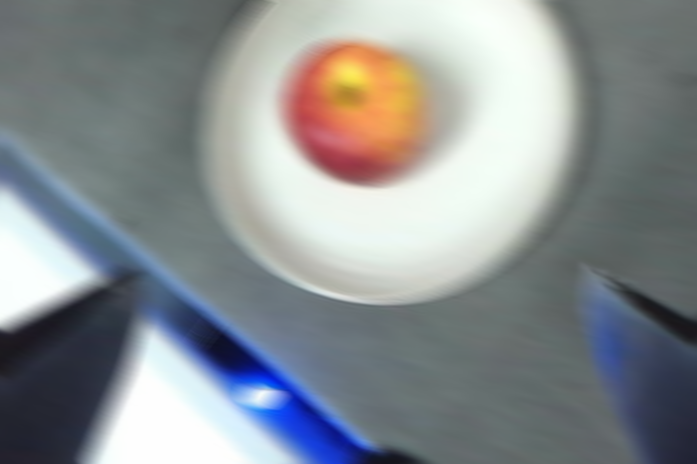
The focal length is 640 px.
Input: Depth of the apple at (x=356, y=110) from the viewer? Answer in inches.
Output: 11.9 in
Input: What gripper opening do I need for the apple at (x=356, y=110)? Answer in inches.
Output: 2.6 in
